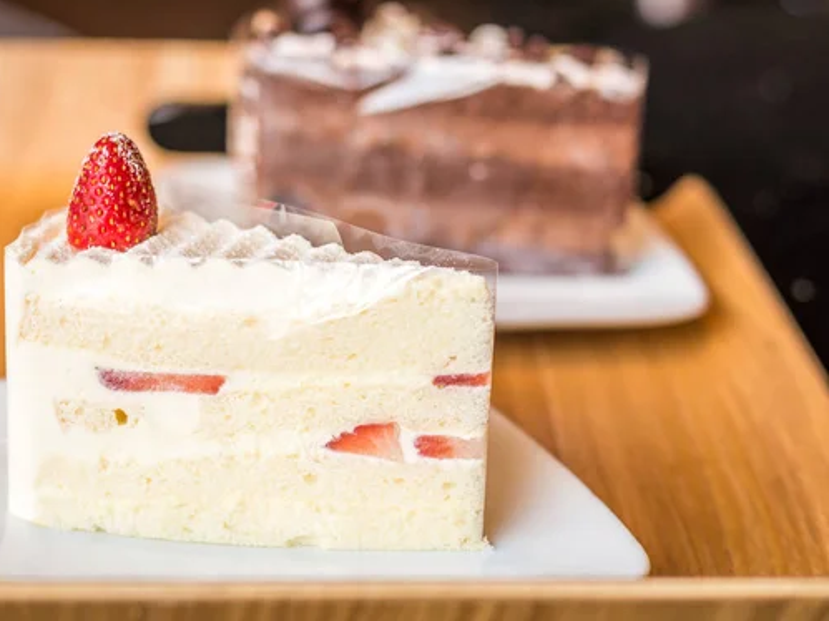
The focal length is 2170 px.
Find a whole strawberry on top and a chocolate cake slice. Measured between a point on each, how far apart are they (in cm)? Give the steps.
Whole strawberry on top: pixel (112, 198), depth ≈ 47.0 cm
Chocolate cake slice: pixel (444, 136), depth ≈ 67.7 cm
Difference in the image plane ≈ 8.7 cm
Depth difference = 67.7 - 47.0 = 20.7 cm
Distance = sqrt(difference in the image plane^2 + depth difference^2) = sqrt(8.7^2 + 20.7^2) = 22.5 cm
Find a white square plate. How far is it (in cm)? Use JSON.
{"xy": [0, 547], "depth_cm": 46.7}
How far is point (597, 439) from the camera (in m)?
0.557
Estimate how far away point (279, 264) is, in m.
0.462
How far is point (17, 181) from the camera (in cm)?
74.5
